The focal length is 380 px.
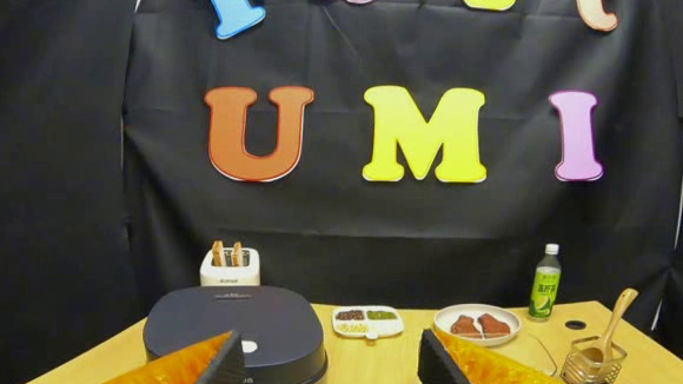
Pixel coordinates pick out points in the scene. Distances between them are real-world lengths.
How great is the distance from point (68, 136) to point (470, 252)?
3.700ft

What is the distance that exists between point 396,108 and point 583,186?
570 mm

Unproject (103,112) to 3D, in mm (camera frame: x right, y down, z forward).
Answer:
(-694, -252, 910)

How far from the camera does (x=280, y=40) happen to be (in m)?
0.956

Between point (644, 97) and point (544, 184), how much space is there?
1.533ft

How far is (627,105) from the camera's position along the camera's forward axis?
831mm

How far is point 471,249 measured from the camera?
91.5cm

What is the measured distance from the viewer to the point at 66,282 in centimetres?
80.1

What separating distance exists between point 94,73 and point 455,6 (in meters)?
1.061

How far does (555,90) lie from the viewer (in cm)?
87.6

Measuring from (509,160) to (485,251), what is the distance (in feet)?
0.894

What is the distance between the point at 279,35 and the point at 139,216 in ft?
2.387

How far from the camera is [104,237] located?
0.928 metres

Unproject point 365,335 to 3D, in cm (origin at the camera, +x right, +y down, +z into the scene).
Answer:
(4.9, 33.2, 71.5)

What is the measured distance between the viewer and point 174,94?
99.0 cm

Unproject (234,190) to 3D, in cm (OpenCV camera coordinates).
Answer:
(-28.7, -0.3, 98.2)

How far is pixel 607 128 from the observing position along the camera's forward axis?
0.848 metres

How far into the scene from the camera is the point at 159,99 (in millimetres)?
989
